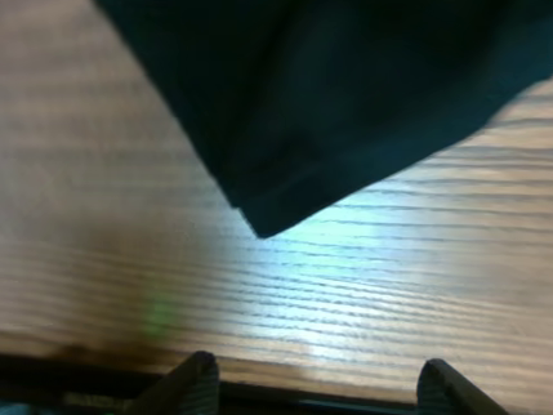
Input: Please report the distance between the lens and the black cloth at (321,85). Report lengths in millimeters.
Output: 143 mm.
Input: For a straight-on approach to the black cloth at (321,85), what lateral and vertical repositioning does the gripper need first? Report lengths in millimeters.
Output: 1 mm to the right; 53 mm up.
